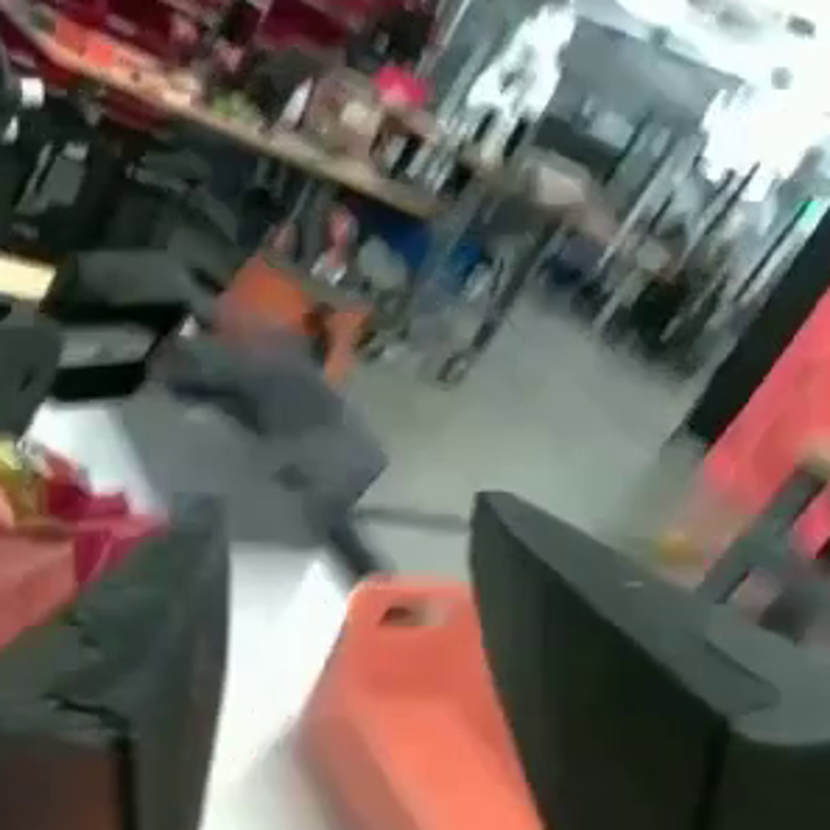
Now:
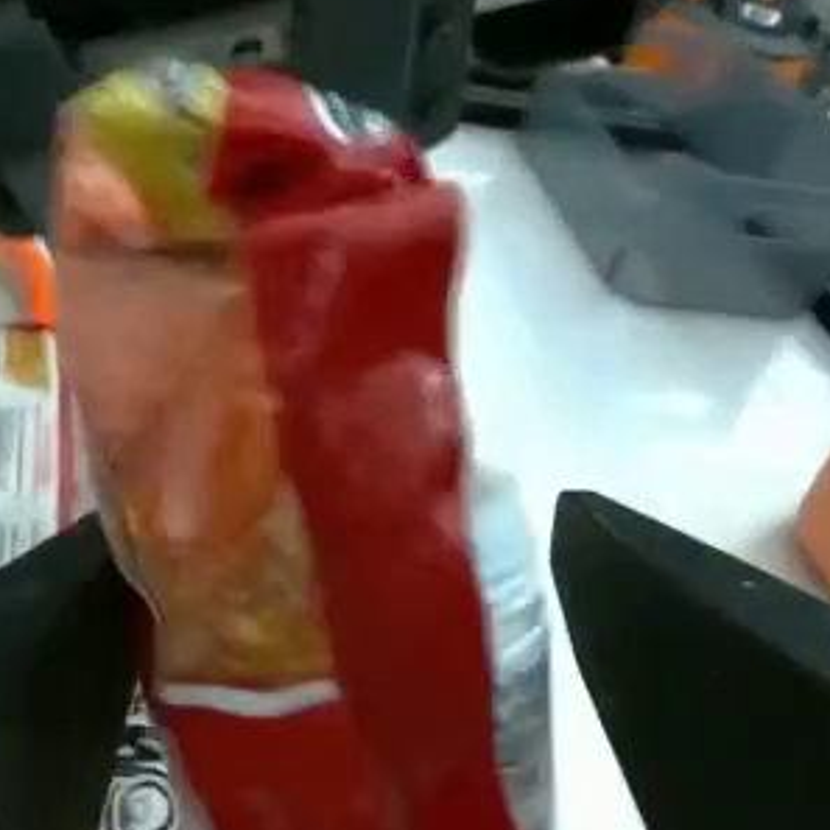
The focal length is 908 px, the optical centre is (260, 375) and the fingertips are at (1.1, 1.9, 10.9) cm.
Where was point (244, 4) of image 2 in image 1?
out of view
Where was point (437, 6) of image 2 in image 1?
[33, 371]
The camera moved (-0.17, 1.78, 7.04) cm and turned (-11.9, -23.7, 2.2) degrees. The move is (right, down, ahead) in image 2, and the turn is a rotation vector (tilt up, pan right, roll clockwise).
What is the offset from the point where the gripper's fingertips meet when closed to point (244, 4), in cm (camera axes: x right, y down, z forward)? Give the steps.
Same point in image 1: out of view, so can't triangulate
Estimated depth ≈ 16.0 cm
Right of the camera = (x − centre x) × depth / focal length = (244 − 260) × 16.0 / 908 = -0.3 cm
Down from the camera = (y − centre y) × depth / focal length = (4 − 375) × 16.0 / 908 = -6.5 cm
Offset = (right, down, depth) − fingertips = (-0.3, -6.5, 16.0) − (1.1, 1.9, 10.9) = (-1.4, -8.4, 5.1) cm
Between the fingers? no
